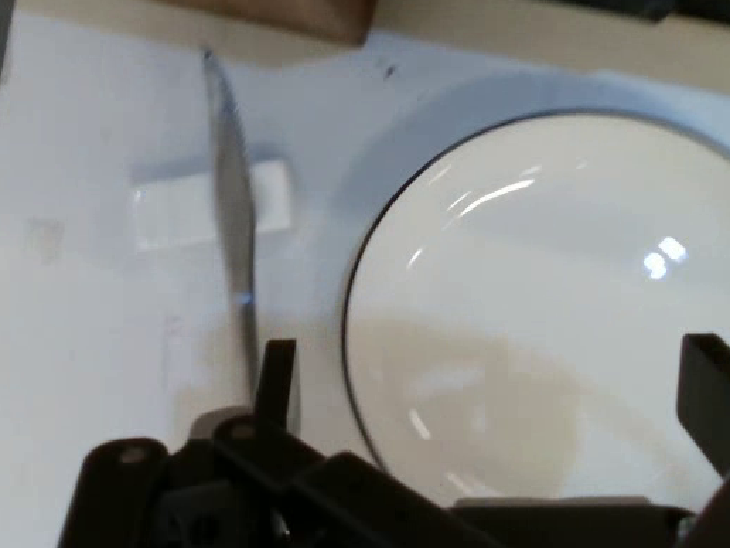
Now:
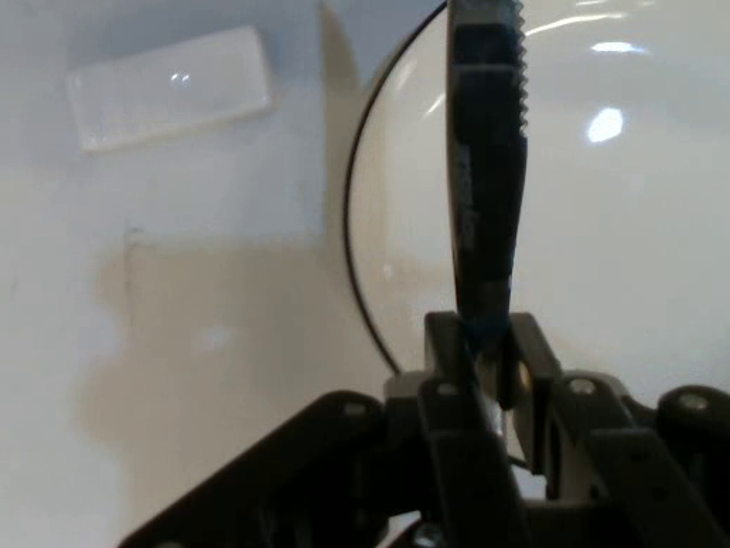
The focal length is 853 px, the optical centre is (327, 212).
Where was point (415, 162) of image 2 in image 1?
[406, 284]
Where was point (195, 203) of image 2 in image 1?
[224, 301]
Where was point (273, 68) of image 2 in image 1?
[298, 196]
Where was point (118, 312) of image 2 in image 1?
[151, 387]
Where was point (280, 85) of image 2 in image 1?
[302, 210]
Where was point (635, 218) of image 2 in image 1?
[593, 350]
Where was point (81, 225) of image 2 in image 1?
[129, 312]
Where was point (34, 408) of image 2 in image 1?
[74, 463]
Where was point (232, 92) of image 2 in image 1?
[260, 214]
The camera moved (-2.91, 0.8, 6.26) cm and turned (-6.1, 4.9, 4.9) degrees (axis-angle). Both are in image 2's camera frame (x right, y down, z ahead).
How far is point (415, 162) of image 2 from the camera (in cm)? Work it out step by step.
In image 1: (406, 284)
Lens distortion: small
With the camera's turn undone = (406, 284) rotated by (6.1, -4.9, -4.9) degrees = (335, 189)
Shift in x = 335 - 415 = -80 px
Pixels from centre = 335 - 327 = 8 px
Depth = (focal length * move right - pixels from centre * move ahead) / shift = (853 * (-2.91) - 8 * 6.26) / (-80) = (-2482.23 - 50.08) / (-80) = -2532.31 / (-80) = 31.7 cm
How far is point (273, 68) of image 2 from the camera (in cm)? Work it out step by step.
In image 1: (298, 196)
Lens distortion: small
With the camera's turn undone = (298, 196) rotated by (6.1, -4.9, -4.9) degrees = (219, 110)
Shift in x = 219 - 273 = -54 px
Pixels from centre = 219 - 327 = -108 px
Depth = (focal length * move right - pixels from centre * move ahead) / shift = (853 * (-2.91) - (-108) * 6.26) / (-54) = (-2482.23 - (-676.08)) / (-54) = -1806.15 / (-54) = 33.4 cm
